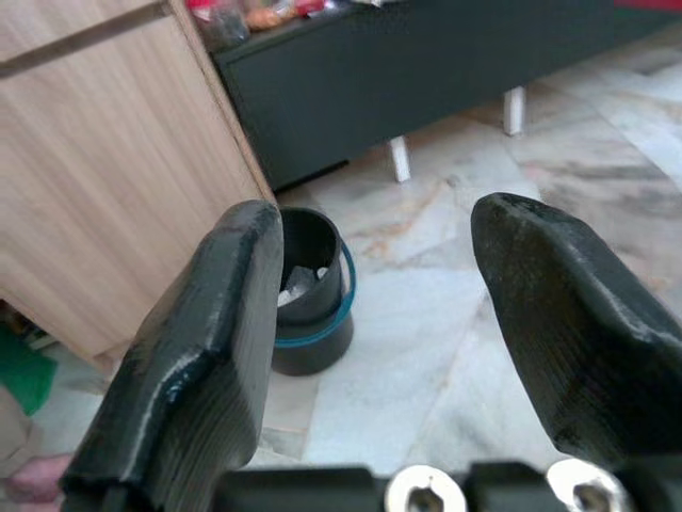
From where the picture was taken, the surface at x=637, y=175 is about 107.6 centimetres away.
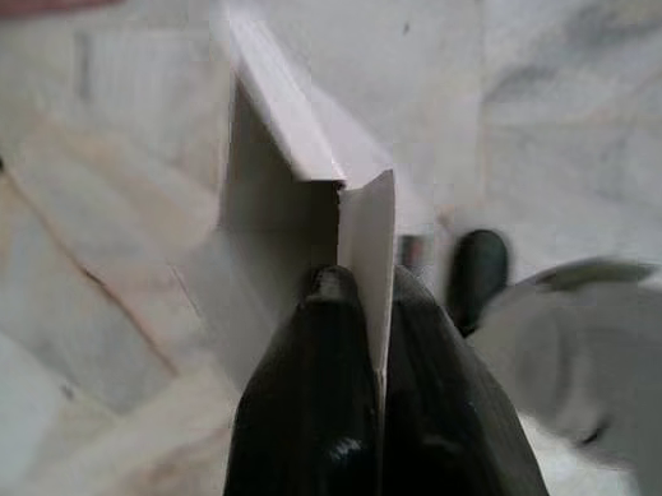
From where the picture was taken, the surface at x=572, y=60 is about 61.0 centimetres away.
